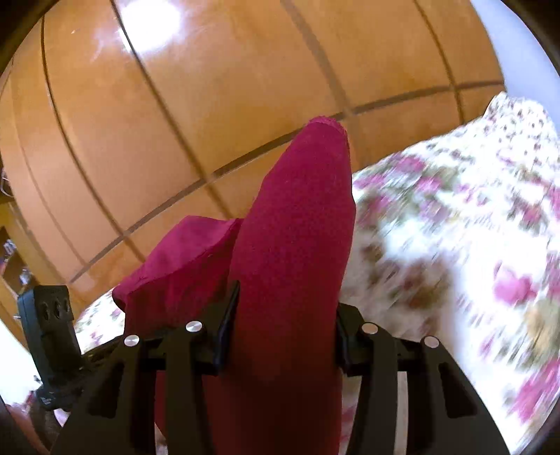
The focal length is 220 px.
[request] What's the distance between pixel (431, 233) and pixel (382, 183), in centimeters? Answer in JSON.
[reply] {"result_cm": 17.3}
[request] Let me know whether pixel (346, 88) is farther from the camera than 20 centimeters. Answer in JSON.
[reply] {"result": true}
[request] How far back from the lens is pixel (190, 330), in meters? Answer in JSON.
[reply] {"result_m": 0.074}
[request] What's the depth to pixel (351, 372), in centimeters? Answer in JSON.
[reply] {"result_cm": 6.5}
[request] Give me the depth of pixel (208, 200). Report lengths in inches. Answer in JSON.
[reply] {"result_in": 21.8}
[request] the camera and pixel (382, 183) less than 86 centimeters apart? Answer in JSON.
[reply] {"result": true}
